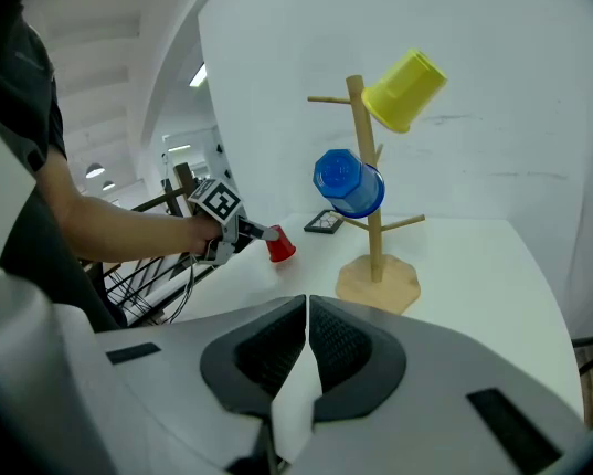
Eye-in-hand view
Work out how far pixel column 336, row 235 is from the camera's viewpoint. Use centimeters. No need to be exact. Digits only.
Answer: 50
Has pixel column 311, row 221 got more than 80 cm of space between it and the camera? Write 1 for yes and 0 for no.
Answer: 0
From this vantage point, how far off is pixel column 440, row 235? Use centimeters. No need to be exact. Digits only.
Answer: 34
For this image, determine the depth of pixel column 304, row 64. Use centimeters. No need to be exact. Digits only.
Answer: 38
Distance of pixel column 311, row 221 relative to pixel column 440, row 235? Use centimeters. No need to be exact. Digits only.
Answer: 41
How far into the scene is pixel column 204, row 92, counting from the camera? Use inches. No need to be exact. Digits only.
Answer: 108
